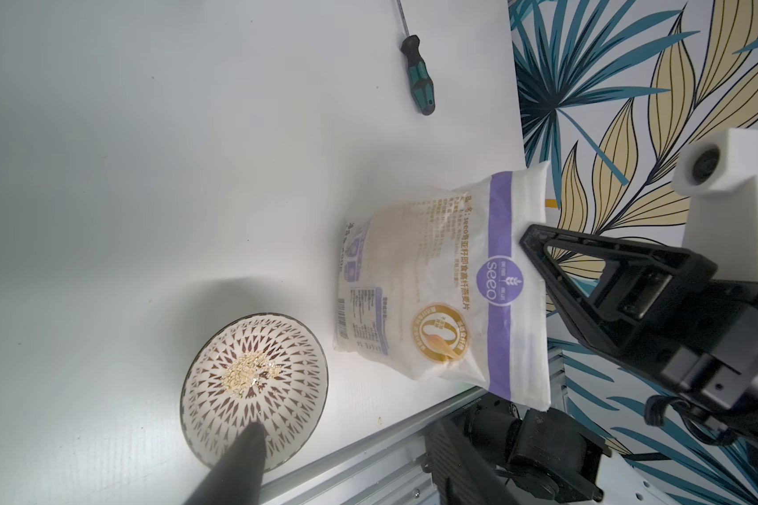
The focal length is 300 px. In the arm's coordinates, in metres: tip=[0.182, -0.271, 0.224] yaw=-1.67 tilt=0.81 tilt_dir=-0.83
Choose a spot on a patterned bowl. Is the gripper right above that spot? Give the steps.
Patterned bowl: pixel (222, 414)
Where the gripper would land: (219, 350)
Error right in the picture ≈ 0.007 m
Error up in the picture ≈ -0.052 m
Picture right, in the arm's axes = (cos(yaw), sin(yaw)) = (cos(-1.67), sin(-1.67)) = (-0.099, -0.995)
Picture up, in the arm's axes = (-sin(yaw), cos(yaw)) = (0.995, -0.099)
Move = error right * picture right + error up * picture up = 0.007 * (-0.099, -0.995) + (-0.052) * (0.995, -0.099) = (-0.052, -0.002) m
New position = tip + move = (0.182, -0.271) + (-0.052, -0.002) = (0.130, -0.273) m
Distance to move = sqrt((-0.052)^2 + (-0.002)^2) = 0.052 m
Lined up (within 0.02 m)? 0.052 >= 0.02, so no
